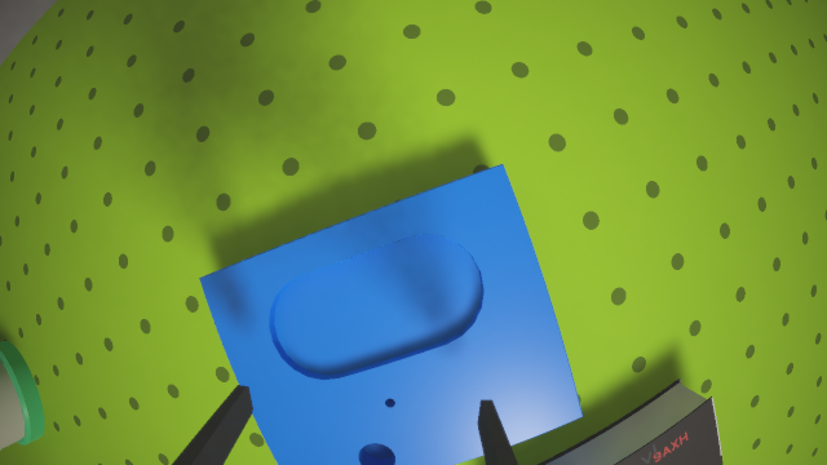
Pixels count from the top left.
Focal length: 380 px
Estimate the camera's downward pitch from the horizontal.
87°.
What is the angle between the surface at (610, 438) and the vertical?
1°.
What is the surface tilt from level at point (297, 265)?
0°.
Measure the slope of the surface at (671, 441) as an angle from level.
0°.
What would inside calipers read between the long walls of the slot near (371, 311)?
4.4 centimeters.
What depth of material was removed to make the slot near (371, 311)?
0.6 centimeters.
